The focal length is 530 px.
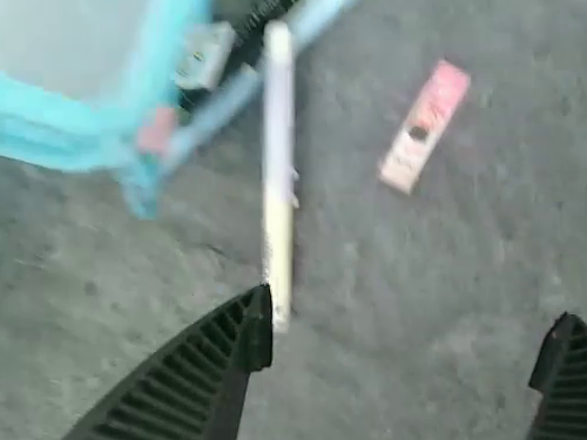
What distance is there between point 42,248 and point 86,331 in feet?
0.145

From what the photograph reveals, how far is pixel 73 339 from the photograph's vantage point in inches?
10.17

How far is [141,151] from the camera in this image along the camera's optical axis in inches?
7.62

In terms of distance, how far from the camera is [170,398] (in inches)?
3.63

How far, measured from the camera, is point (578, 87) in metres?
0.254

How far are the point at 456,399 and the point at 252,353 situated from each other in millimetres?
184

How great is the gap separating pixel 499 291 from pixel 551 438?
0.188 meters

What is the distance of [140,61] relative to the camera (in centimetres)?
17.8

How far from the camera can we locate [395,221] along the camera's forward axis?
0.257 metres

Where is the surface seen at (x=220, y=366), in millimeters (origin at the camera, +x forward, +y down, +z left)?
(103, 28, 14)

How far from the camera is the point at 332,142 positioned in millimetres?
254

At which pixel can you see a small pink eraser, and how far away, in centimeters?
(425, 128), 24.1 centimeters

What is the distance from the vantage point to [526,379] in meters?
0.263

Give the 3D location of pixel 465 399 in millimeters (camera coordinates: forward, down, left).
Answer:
(263, 90, -86)

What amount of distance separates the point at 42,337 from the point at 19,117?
138mm
